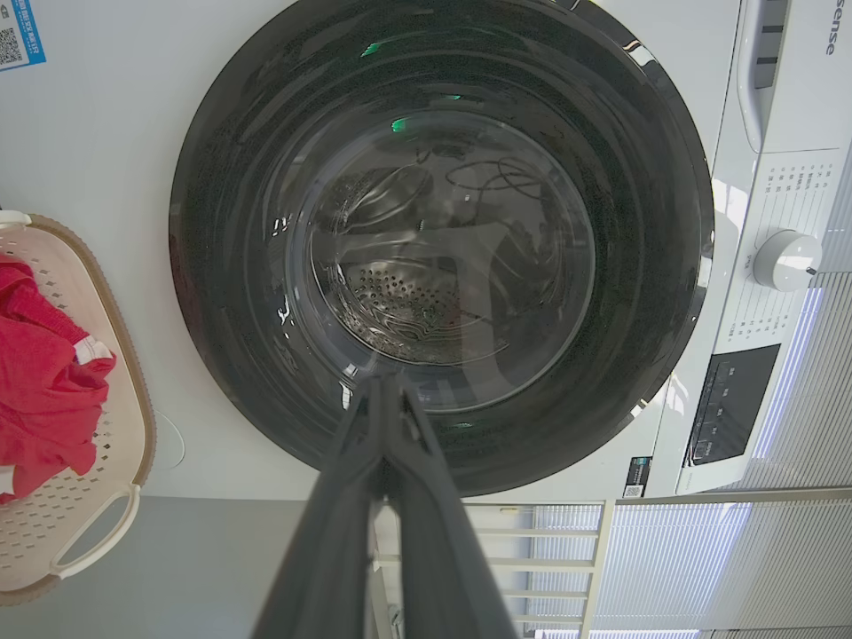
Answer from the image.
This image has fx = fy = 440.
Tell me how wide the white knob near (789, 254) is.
45 mm
